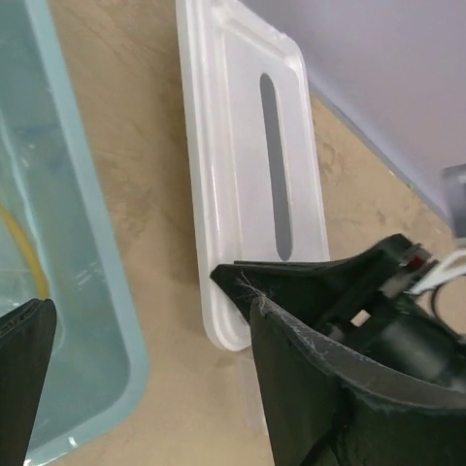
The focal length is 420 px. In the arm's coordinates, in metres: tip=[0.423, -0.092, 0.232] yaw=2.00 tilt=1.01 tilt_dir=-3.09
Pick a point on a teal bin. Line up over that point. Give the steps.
Teal bin: pixel (39, 174)
Spot straight below the gripper: (34, 286)
Offset right in the picture ≈ -0.004 m
Offset up in the picture ≈ 0.078 m
Picture right, in the arm's axes = (cos(yaw), sin(yaw)) = (cos(2.00), sin(2.00)) = (-0.416, 0.909)
Picture up, in the arm's axes = (-sin(yaw), cos(yaw)) = (-0.909, -0.416)
Move = offset right · picture right + offset up · picture up = -0.004 · (-0.416, 0.909) + 0.078 · (-0.909, -0.416) = (-0.069, -0.036) m
Target = tip + move = (0.423, -0.092) + (-0.069, -0.036) = (0.354, -0.128) m
Distance to move = √((-0.069)² + (-0.036)²) = 0.078 m
Lined up before moving (within 0.02 m)? 0.078 ≥ 0.02, so no
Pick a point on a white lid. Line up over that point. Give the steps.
White lid: pixel (253, 162)
Spot straight below the gripper: (34, 286)
Offset right in the picture ≈ 0.162 m
Offset up in the picture ≈ 0.103 m
Picture right, in the arm's axes = (cos(yaw), sin(yaw)) = (cos(2.00), sin(2.00)) = (-0.416, 0.909)
Picture up, in the arm's axes = (-sin(yaw), cos(yaw)) = (-0.909, -0.416)
Move = offset right · picture right + offset up · picture up = 0.162 · (-0.416, 0.909) + 0.103 · (-0.909, -0.416) = (-0.161, 0.104) m
Target = tip + move = (0.423, -0.092) + (-0.161, 0.104) = (0.262, 0.012) m
Distance to move = √((-0.161)² + 0.104²) = 0.192 m
Lined up before moving (within 0.02 m)? 0.192 ≥ 0.02, so no
